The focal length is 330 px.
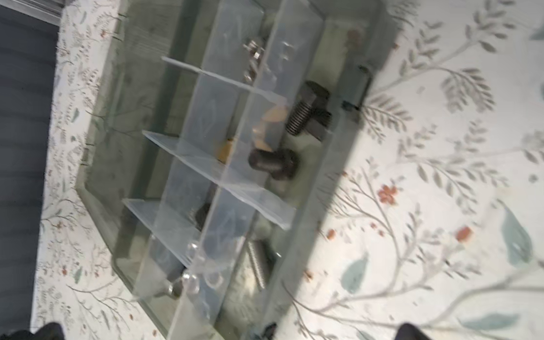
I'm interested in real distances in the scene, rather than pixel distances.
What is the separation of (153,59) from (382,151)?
31.1 centimetres

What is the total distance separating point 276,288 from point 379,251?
0.249 feet

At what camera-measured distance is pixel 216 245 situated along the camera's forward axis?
0.272 meters

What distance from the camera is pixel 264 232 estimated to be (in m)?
0.298

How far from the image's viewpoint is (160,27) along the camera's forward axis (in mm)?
403

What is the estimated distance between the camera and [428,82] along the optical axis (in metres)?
0.233

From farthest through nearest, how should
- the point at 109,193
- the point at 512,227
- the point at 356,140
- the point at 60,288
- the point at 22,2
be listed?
the point at 22,2
the point at 60,288
the point at 109,193
the point at 356,140
the point at 512,227

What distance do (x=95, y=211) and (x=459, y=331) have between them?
42.4cm

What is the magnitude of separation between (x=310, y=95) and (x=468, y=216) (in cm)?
12.3

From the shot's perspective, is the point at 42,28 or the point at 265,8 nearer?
the point at 265,8

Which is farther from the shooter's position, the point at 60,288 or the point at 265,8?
the point at 60,288

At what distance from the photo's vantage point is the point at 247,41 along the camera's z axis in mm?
303

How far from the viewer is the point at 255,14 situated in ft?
0.983

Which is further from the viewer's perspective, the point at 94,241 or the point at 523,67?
the point at 94,241

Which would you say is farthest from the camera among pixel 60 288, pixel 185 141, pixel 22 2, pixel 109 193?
pixel 22 2

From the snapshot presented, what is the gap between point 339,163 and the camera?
262 millimetres

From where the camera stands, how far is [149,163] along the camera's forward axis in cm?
34.5

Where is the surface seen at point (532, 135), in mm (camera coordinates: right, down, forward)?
(142, -19, 203)

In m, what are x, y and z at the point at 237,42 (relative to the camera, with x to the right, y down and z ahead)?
(-0.033, -0.110, 0.294)

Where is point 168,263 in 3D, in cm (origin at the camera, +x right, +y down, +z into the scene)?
(-10.8, 8.9, 32.9)

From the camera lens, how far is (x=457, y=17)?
22.4 cm

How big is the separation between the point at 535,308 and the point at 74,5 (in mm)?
729

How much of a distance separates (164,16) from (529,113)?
1.229ft
